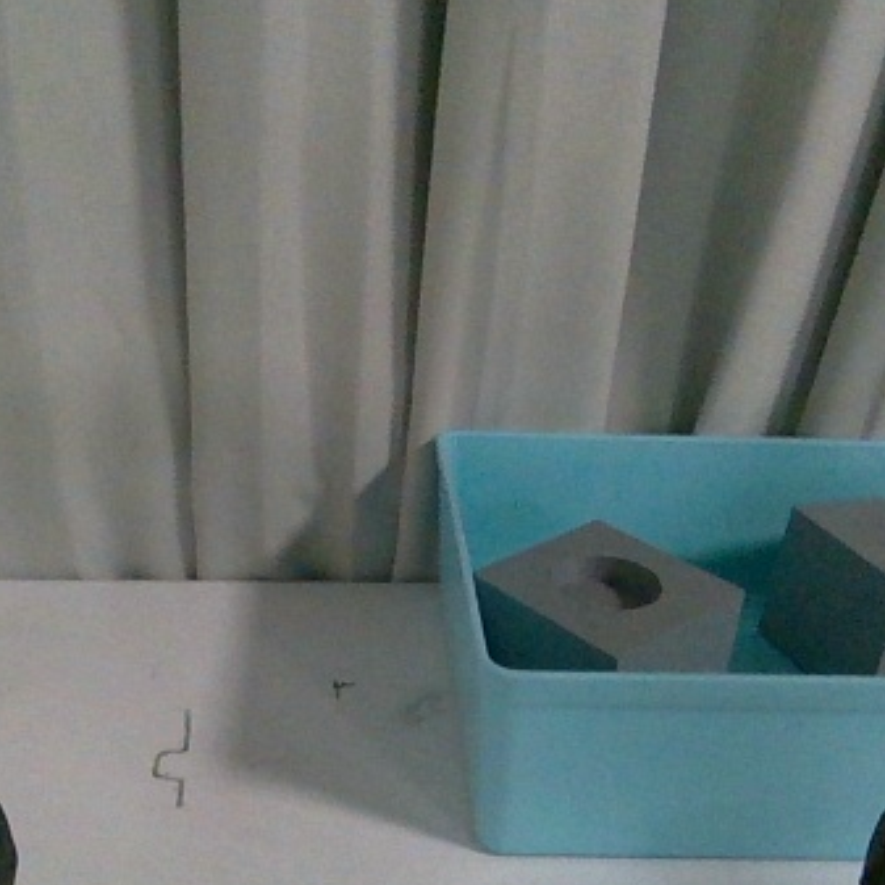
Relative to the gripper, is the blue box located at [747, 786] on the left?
no
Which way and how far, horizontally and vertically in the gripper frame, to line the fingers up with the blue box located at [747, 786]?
166 millimeters to the right and 212 millimeters down
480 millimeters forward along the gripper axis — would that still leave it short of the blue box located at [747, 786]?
no
